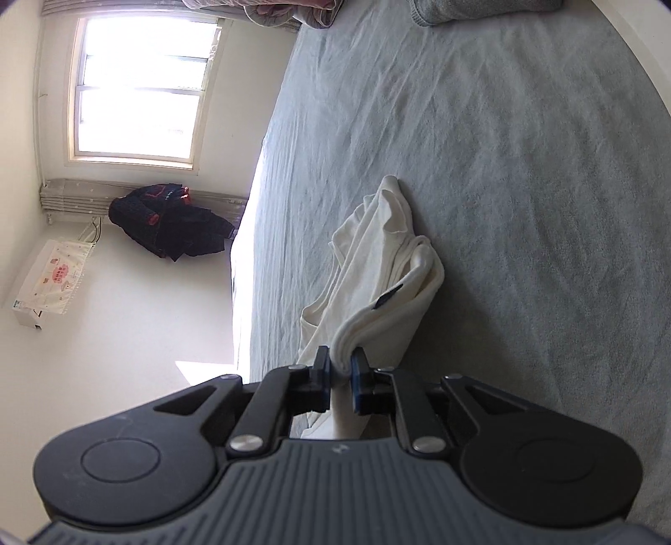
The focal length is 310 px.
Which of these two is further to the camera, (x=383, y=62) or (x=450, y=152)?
(x=383, y=62)

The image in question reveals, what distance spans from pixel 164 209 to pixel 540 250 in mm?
2698

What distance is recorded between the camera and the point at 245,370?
3.909 feet

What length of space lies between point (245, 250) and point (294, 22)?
5.428 feet

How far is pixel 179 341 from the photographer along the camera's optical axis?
205.5 centimetres

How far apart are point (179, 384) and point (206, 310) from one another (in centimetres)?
67.4

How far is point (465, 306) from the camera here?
0.21m

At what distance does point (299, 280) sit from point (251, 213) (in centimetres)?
96.3

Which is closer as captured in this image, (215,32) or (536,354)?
(536,354)

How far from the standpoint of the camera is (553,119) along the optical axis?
0.14 metres

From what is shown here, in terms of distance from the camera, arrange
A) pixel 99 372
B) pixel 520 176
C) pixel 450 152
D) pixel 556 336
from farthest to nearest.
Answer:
1. pixel 99 372
2. pixel 450 152
3. pixel 520 176
4. pixel 556 336

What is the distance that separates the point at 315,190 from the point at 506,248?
1.486ft

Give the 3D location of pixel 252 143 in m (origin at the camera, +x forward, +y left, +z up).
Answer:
(2.424, 0.733, 1.153)

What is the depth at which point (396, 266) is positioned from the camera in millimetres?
258

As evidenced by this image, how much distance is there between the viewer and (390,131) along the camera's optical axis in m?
0.34

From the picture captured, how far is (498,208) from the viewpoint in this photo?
0.19 metres

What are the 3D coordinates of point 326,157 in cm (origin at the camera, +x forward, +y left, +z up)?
(53.4, 2.1, 21.8)

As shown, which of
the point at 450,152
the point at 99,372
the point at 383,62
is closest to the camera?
the point at 450,152

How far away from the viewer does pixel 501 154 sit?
0.19m

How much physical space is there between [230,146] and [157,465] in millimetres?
2774

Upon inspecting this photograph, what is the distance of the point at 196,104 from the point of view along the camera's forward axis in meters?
2.16

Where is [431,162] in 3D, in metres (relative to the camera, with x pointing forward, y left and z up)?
(0.265, -0.086, 0.106)

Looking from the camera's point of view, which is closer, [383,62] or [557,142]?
[557,142]
